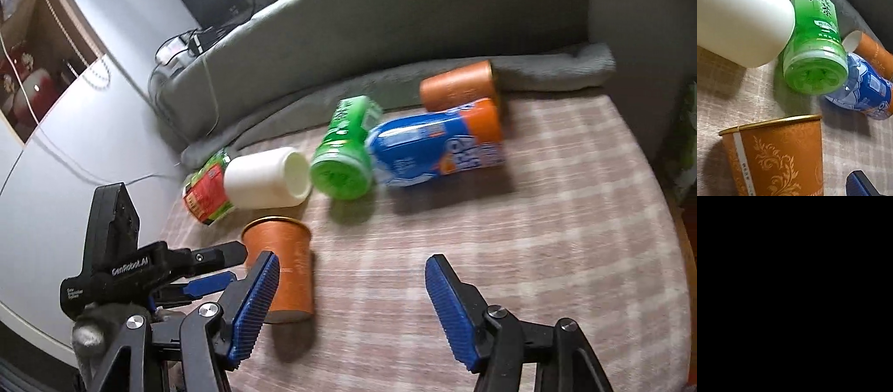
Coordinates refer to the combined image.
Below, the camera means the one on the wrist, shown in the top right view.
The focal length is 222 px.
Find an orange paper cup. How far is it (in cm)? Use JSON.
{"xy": [779, 182], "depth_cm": 12.0}
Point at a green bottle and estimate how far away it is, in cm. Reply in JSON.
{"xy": [815, 53], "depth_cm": 18.5}
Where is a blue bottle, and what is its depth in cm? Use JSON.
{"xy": [865, 89], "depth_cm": 22.7}
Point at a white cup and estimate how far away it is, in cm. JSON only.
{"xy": [726, 6], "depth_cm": 12.8}
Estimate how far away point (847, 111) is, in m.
0.296
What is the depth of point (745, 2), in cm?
13.3
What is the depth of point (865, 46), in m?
0.291
